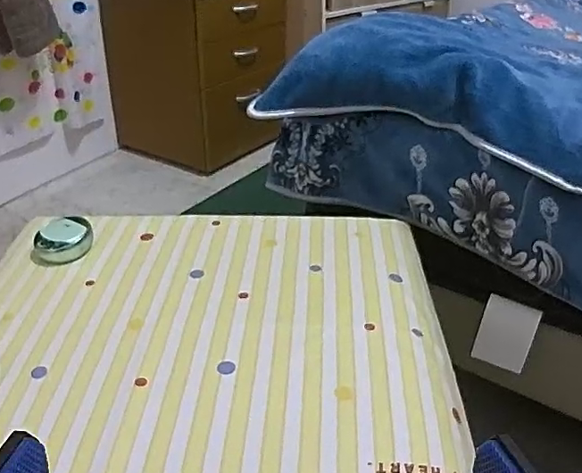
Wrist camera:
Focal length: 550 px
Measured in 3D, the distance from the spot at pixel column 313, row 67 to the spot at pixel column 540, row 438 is 72.0 centimetres.
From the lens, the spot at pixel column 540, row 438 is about 85.5 centimetres away.
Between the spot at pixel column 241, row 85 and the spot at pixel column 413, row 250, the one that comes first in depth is the spot at pixel column 413, row 250.
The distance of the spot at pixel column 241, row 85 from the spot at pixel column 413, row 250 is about 118.0 centimetres.
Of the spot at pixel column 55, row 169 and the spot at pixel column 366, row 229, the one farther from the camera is the spot at pixel column 55, row 169.
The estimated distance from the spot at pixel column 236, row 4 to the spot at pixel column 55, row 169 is 78.9 centimetres.
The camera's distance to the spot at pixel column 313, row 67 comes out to 68.4 centimetres.
